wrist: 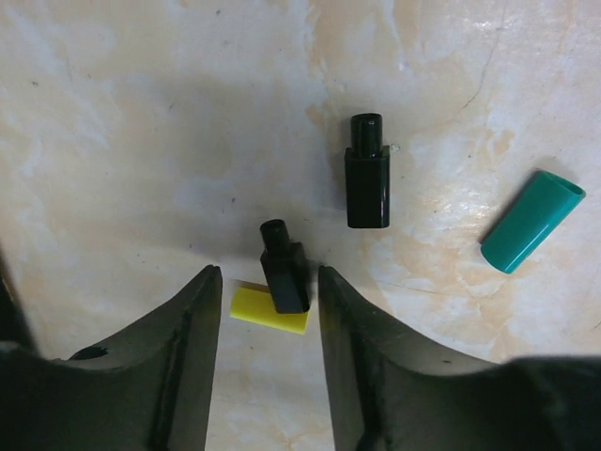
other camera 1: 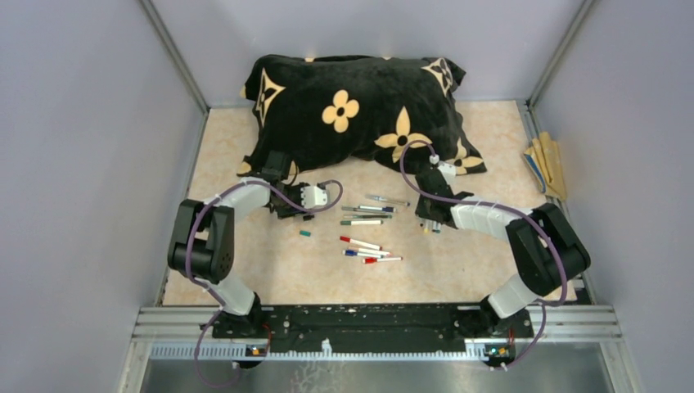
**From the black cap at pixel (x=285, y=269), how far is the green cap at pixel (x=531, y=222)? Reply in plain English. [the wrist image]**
0.076 metres

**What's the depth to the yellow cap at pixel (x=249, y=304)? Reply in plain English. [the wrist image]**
Roughly 0.157 metres.

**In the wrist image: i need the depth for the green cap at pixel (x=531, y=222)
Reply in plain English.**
Approximately 0.121 metres.

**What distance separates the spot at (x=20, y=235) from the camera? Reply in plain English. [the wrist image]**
It's about 0.169 metres away.

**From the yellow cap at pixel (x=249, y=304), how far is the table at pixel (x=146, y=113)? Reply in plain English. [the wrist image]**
Around 0.079 metres, point to point.

